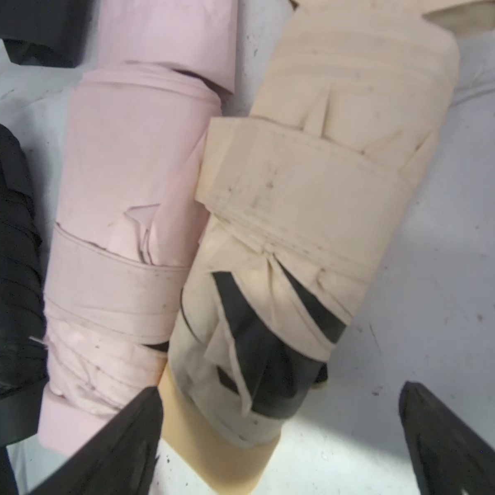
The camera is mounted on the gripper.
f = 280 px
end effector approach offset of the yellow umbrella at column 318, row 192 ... 1.2 centimetres.
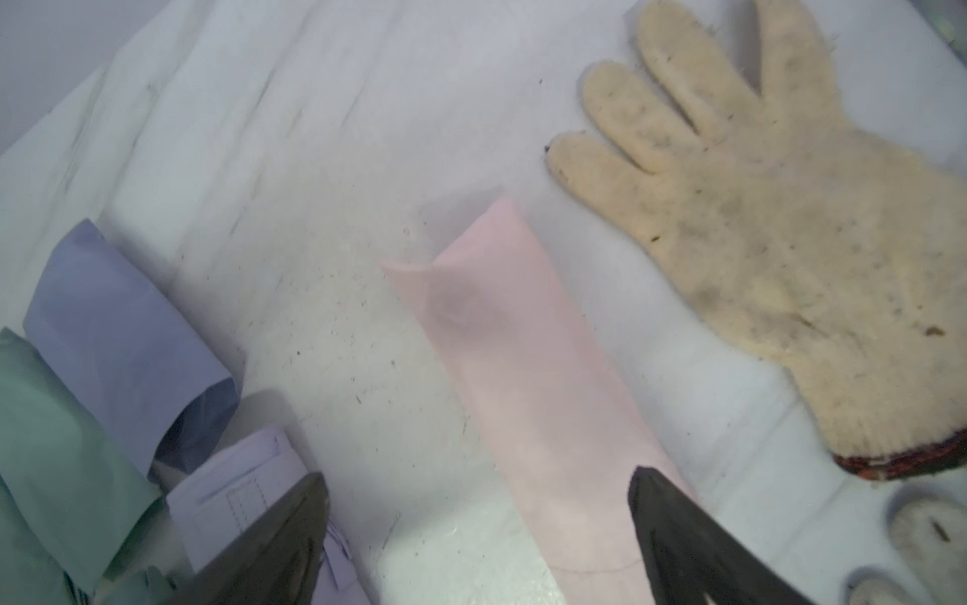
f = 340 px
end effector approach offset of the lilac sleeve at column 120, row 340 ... 11.5 centimetres.
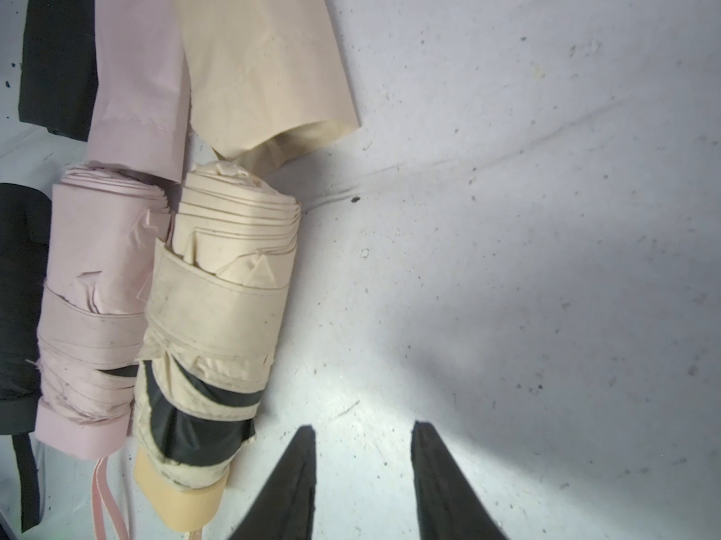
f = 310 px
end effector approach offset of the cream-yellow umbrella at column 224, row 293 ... 4.2 centimetres.
